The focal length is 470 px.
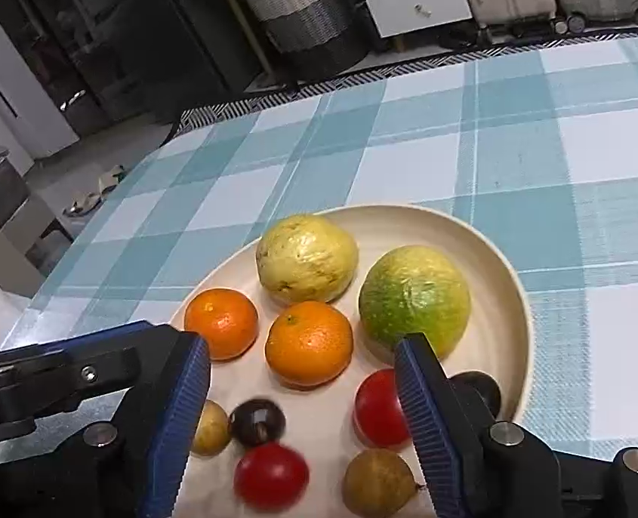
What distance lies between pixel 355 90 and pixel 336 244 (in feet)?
0.872

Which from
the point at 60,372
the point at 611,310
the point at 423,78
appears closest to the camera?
the point at 60,372

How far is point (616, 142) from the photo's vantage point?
0.243m

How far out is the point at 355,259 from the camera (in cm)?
24.0

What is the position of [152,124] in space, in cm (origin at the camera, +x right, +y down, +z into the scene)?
(-88.0, -71.0, 227.8)

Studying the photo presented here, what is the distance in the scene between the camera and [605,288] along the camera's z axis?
188 millimetres

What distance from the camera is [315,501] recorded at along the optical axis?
0.177m

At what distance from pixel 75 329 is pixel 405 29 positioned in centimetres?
149.8

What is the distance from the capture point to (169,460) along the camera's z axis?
0.083 m

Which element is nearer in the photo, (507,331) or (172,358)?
(172,358)

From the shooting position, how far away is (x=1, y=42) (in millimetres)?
2124

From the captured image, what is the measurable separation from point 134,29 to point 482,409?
212.8 cm

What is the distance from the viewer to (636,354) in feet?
0.524

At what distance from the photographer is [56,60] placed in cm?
215.2

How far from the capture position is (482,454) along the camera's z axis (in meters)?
0.077

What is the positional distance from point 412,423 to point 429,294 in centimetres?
7.8

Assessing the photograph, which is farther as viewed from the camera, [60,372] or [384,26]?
[384,26]

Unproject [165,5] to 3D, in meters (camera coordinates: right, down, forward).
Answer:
(-0.619, -1.024, 1.607)

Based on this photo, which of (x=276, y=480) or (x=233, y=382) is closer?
(x=276, y=480)

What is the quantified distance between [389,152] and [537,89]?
13.1 cm

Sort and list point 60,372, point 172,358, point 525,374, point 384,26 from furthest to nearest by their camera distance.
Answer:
point 384,26 > point 525,374 > point 60,372 > point 172,358

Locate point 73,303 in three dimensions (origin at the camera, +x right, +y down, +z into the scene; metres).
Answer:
(-0.226, 0.044, 0.385)

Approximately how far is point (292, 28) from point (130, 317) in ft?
5.025
